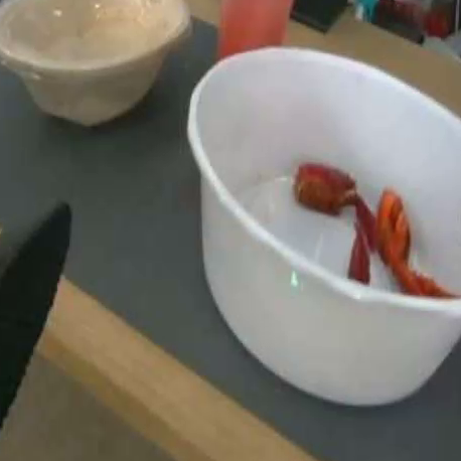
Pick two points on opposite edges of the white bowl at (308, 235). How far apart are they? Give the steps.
Actual span ≈ 23.2 cm
Opposite edges: (227, 323), (433, 102)
Span in the image = √((433 − 227)² + (323 − 102)²) = 302 px
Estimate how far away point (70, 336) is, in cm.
30.7
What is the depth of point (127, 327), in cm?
32.0
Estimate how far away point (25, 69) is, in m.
0.378
